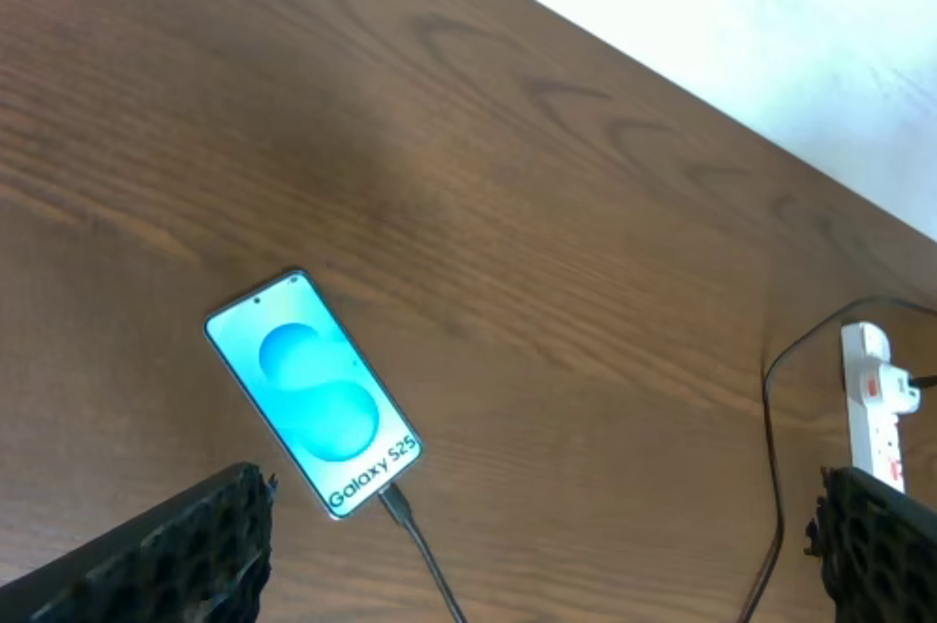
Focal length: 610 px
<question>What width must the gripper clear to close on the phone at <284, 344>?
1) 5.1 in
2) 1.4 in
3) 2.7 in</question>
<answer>3</answer>
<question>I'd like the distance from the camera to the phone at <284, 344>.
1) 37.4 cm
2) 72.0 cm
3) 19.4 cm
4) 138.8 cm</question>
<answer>1</answer>
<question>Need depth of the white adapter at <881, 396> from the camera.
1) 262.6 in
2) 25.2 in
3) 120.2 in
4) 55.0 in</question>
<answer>2</answer>
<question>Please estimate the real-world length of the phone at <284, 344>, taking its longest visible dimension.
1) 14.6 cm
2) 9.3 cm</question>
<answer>1</answer>
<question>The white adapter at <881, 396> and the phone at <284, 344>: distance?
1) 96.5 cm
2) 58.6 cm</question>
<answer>2</answer>
